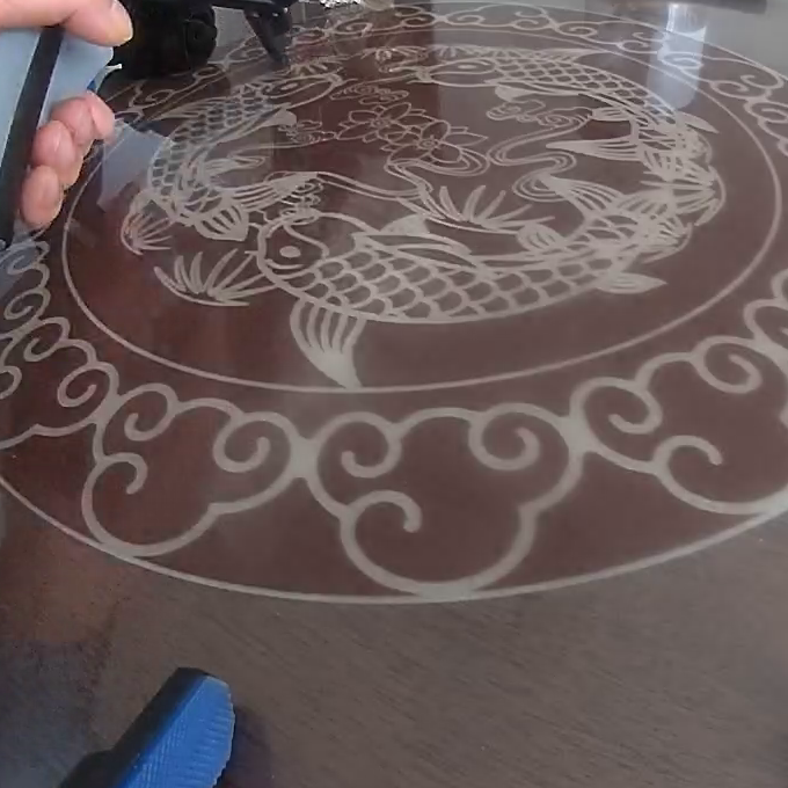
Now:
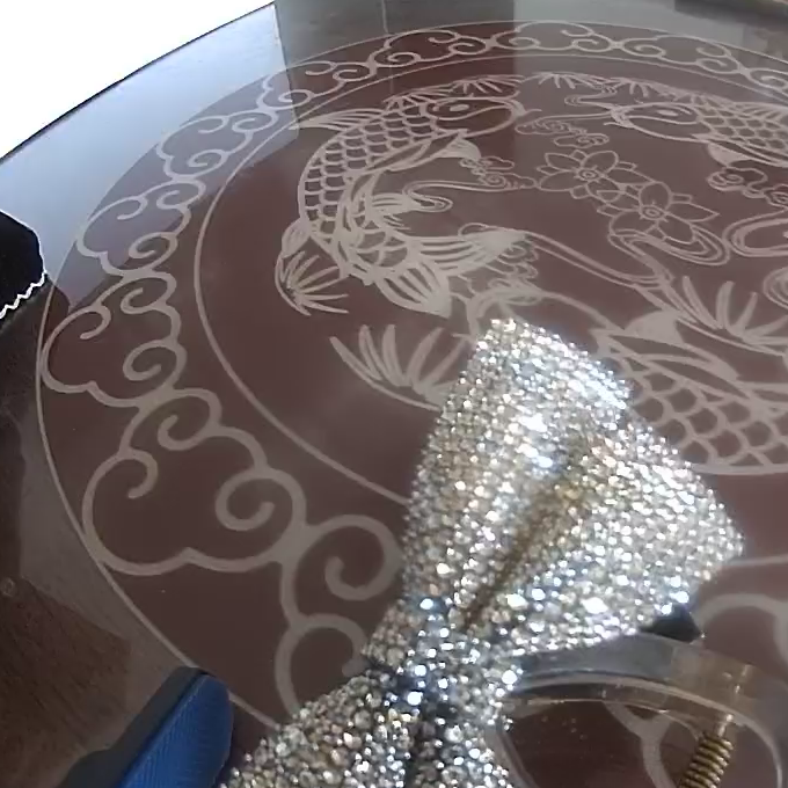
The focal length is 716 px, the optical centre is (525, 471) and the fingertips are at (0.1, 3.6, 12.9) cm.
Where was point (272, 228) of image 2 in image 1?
[125, 198]
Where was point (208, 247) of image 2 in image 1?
[75, 219]
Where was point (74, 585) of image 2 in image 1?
out of view
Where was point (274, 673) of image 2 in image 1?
[80, 500]
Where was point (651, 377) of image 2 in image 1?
[394, 261]
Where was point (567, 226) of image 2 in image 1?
[353, 163]
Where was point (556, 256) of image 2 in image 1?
[338, 186]
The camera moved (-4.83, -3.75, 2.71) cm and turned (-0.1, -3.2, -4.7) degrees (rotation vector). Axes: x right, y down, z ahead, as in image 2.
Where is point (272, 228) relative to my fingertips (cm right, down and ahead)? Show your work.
In image 1: (125, 198)
Lens distortion: too large to triangulate
Depth ≈ 19.5 cm
Right of the camera ≈ -7.5 cm
Down from the camera ≈ -7.2 cm
From the fingertips = (right, down, depth) - fingertips = (-7.5, -7.2, 19.5) - (0.1, 3.6, 12.9) = (-7.6, -10.8, 6.6) cm
Is that point where the fingertips would close? no
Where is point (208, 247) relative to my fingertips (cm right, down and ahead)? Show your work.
In image 1: (75, 219)
Lens distortion: too large to triangulate
Depth ≈ 19.1 cm
Right of the camera ≈ -9.5 cm
Down from the camera ≈ -6.7 cm
From the fingertips = (right, down, depth) - fingertips = (-9.5, -6.7, 19.1) - (0.1, 3.6, 12.9) = (-9.6, -10.3, 6.2) cm
Is that point where the fingertips would close? no
